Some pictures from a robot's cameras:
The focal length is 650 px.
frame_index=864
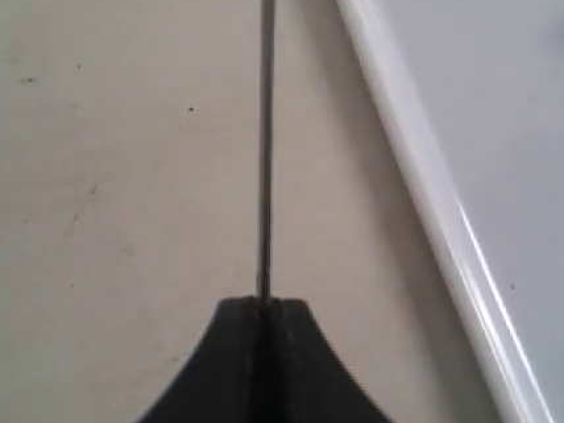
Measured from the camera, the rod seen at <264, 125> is 0.27 metres away.
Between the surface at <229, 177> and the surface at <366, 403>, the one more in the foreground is the surface at <366, 403>.
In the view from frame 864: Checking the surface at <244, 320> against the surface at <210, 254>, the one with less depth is the surface at <244, 320>.
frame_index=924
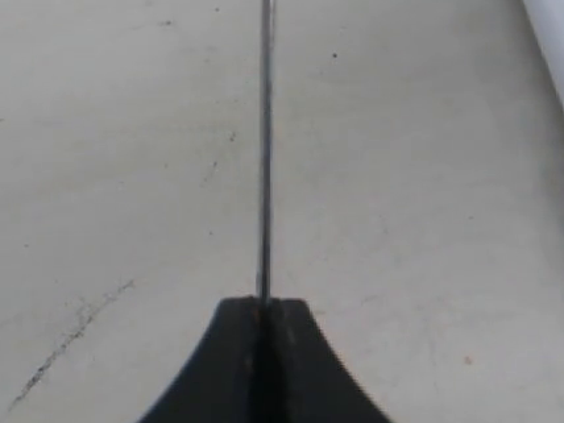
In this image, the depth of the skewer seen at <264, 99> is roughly 0.25 metres.
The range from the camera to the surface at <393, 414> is 0.23 metres.
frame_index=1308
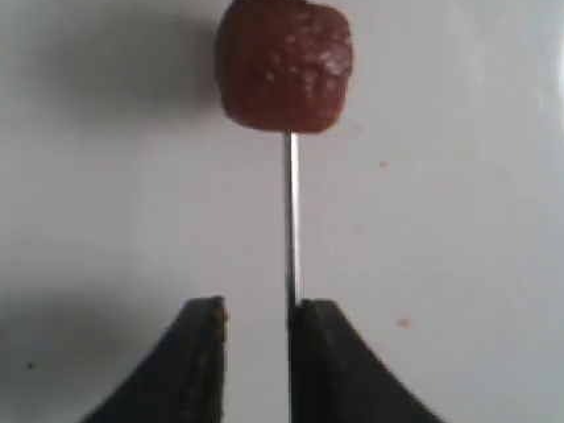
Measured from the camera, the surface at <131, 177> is 0.13 metres away.
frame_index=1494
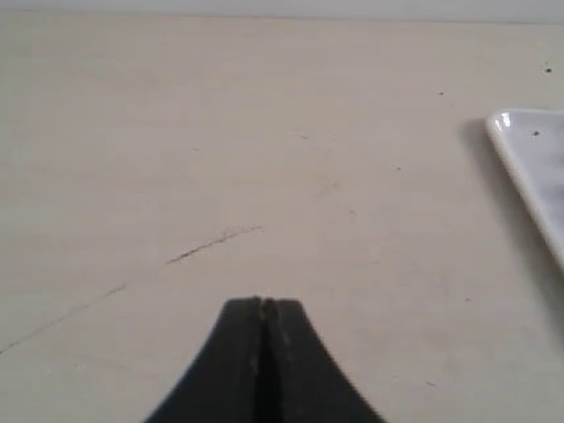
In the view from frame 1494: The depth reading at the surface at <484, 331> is 0.35 metres.
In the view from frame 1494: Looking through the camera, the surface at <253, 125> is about 0.50 metres away.
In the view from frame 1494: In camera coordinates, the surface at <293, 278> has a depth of 0.37 metres.
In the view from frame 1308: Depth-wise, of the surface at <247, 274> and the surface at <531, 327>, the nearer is the surface at <247, 274>.
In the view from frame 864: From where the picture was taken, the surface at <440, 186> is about 0.25 metres away.
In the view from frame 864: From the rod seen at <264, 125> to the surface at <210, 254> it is 0.06 metres.
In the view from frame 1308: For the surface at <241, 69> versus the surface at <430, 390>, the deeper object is the surface at <430, 390>.
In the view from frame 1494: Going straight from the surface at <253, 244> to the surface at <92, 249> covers 0.09 metres.
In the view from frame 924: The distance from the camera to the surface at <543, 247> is 0.23 metres.
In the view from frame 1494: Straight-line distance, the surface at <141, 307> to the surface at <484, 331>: 0.18 metres.
